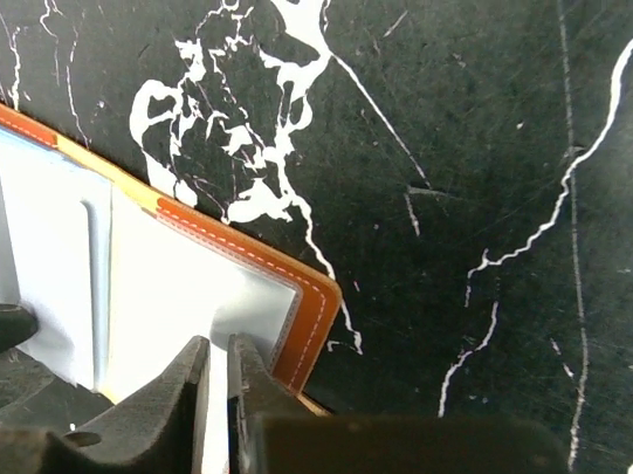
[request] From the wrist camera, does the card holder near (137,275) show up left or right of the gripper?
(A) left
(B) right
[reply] A
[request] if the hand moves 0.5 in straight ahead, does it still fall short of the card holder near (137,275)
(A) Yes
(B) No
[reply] A
